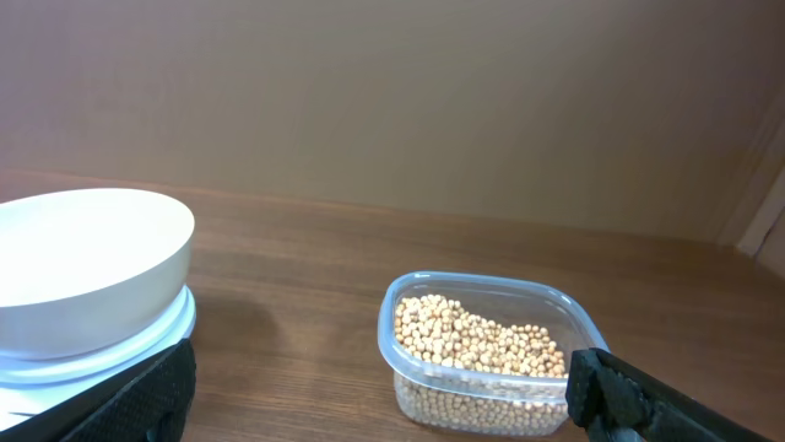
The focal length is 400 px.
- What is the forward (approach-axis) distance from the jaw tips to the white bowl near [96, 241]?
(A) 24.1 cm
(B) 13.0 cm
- (A)
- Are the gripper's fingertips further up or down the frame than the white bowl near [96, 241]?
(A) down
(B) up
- (A)
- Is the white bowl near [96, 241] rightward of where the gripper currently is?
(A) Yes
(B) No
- (B)
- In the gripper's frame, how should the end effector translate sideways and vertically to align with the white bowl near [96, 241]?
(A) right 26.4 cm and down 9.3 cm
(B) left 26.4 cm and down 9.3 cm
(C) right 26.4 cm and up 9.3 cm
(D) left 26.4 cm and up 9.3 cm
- (B)
